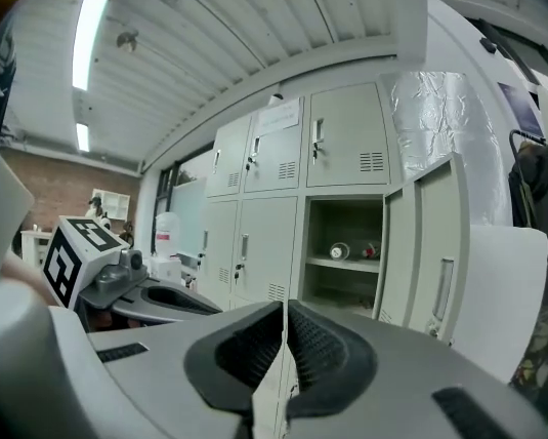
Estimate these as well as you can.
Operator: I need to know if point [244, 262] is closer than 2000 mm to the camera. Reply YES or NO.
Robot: YES
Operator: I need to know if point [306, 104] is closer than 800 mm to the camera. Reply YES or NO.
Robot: YES
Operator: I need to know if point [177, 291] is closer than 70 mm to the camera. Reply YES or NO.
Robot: NO
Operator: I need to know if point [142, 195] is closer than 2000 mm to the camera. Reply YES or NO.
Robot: NO
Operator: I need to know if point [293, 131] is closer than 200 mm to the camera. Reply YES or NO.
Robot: NO
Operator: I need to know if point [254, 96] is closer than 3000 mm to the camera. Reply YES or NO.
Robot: YES
